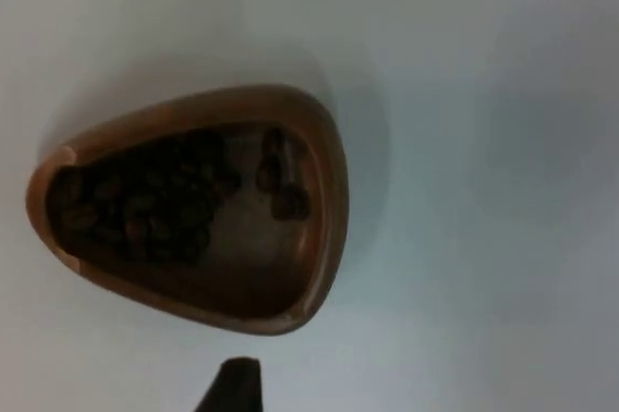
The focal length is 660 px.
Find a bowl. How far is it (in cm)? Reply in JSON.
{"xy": [263, 277], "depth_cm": 21.6}
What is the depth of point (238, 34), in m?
0.202
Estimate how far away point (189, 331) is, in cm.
22.7
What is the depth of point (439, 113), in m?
0.207
